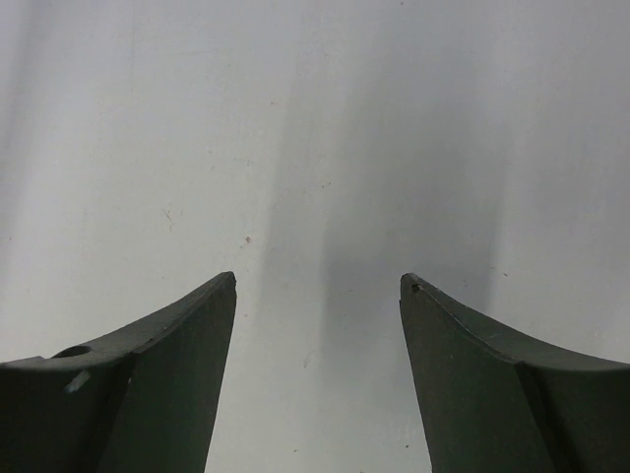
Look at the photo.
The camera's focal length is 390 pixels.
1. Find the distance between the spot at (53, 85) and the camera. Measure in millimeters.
339 mm
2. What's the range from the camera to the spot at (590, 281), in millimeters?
164 mm
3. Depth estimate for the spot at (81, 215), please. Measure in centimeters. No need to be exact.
31 cm
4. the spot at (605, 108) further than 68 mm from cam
Yes
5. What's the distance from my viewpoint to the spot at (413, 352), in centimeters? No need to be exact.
13 cm
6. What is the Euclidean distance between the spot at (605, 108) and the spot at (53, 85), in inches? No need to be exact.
16 in
